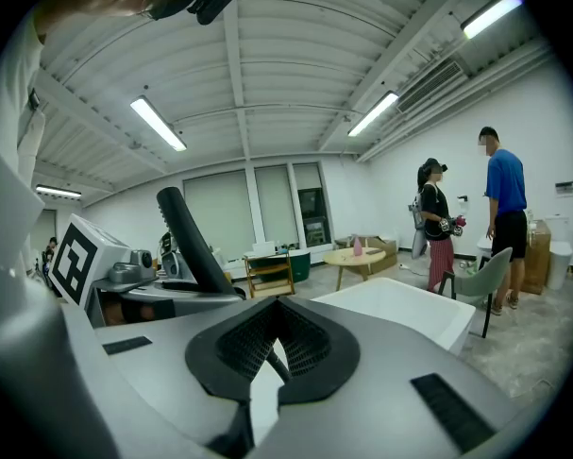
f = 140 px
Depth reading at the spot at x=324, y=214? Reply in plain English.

About 11.0 ft.

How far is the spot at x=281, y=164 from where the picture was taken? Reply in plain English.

I'd say 10.2 ft.

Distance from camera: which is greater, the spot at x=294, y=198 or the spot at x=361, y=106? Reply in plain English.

the spot at x=294, y=198

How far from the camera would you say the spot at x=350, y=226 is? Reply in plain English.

About 10.8 ft from the camera.

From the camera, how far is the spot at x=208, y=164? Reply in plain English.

Depth: 8.7 ft.

